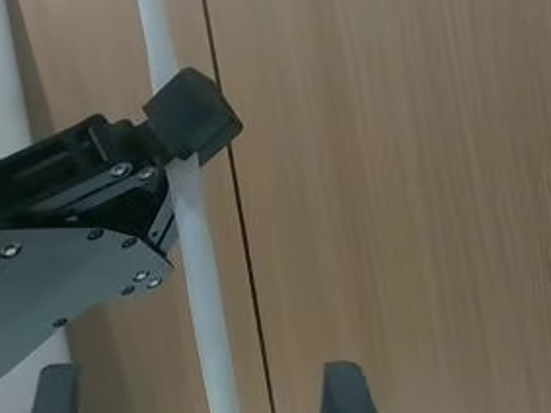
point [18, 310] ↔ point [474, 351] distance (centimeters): 37.1
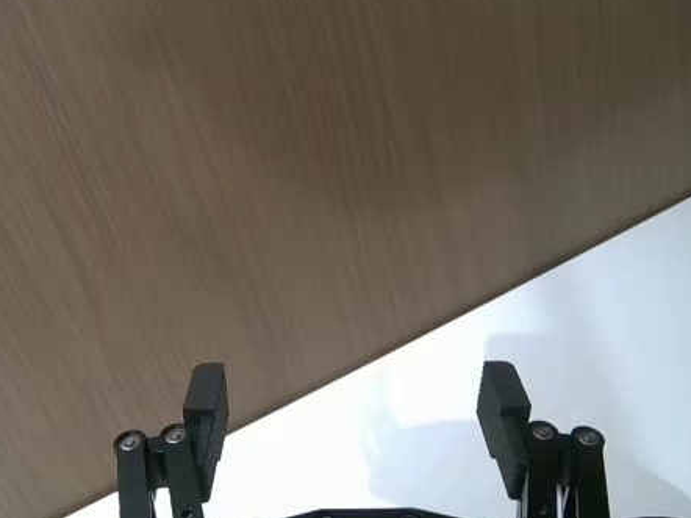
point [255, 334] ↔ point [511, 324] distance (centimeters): 18.4
